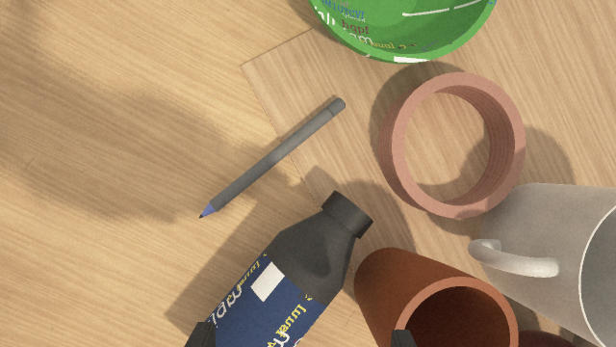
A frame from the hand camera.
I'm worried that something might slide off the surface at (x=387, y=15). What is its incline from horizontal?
0°
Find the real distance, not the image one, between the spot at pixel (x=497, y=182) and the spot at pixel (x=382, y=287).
11.1cm
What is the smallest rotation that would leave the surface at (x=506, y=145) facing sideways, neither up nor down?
0°
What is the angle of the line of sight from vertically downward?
9°
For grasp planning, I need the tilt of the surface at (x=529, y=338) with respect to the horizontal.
86°
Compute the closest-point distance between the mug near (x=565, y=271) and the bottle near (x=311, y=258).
6.3cm
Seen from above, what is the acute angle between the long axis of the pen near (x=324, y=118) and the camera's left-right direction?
39°
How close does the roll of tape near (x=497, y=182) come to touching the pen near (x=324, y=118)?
2.8cm
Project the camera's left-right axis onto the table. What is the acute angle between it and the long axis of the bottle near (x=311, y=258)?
50°
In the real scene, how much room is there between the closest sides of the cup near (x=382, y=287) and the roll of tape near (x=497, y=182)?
2.7cm
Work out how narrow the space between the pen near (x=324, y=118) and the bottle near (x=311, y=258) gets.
3.5cm
